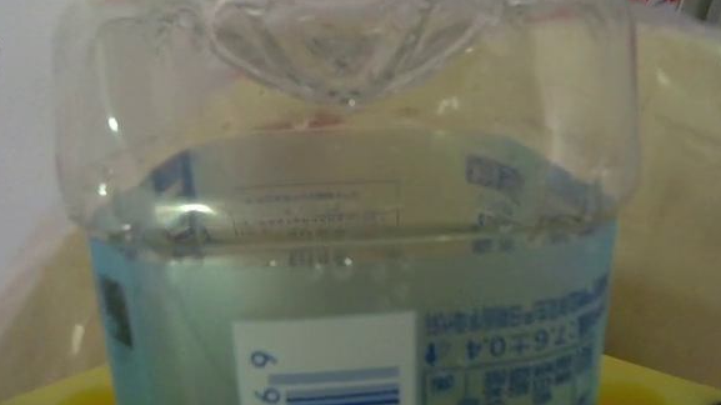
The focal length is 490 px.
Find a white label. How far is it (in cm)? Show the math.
Location: (326, 384)
Endpoints: (240, 392), (416, 389)
Apparent size = √((416 − 240)² + (392 − 389)²) = 176 px
True size ≈ 1.8 cm
Depth = focal length × true size / apparent size = 490 × 1.8 / 176 = 5.0 cm
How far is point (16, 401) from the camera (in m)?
0.07
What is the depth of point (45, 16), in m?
0.23
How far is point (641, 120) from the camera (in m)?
0.18
